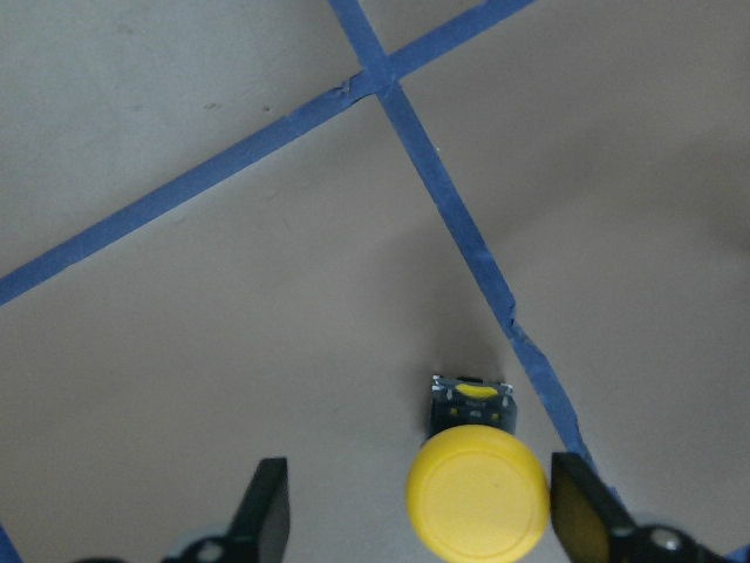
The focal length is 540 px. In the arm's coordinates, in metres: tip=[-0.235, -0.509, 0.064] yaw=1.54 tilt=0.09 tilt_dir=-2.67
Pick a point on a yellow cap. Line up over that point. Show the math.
Yellow cap: pixel (477, 495)
Spot straight below the gripper: (418, 477)
Gap right in the picture ≈ 0.017 m
Gap up in the picture ≈ -0.003 m
Picture right, in the arm's axes = (cos(yaw), sin(yaw)) = (cos(1.54), sin(1.54)) = (0.031, 1.000)
Picture up, in the arm's axes = (-sin(yaw), cos(yaw)) = (-1.000, 0.031)
Move = gap right · picture right + gap up · picture up = 0.017 · (0.031, 1.000) + (-0.003) · (-1.000, 0.031) = (0.004, 0.017) m
Target = tip + move = (-0.235, -0.509) + (0.004, 0.017) = (-0.231, -0.492) m
Distance to move = √(0.004² + 0.017²) = 0.017 m
Lined up already (within 0.02 m)? 0.017 < 0.02, so yes
